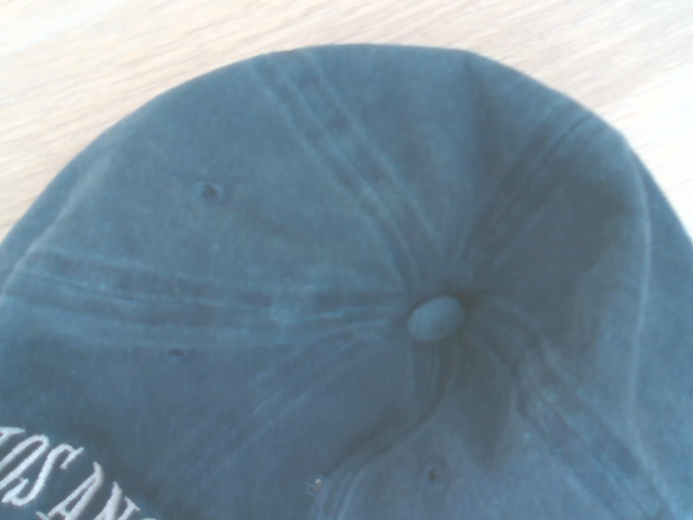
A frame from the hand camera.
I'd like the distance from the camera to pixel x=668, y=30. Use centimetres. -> 21.1 centimetres.
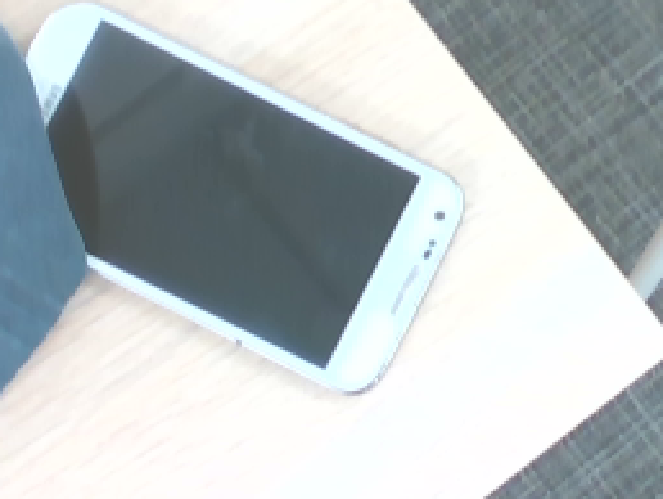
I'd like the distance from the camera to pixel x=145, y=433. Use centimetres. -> 42.9 centimetres.
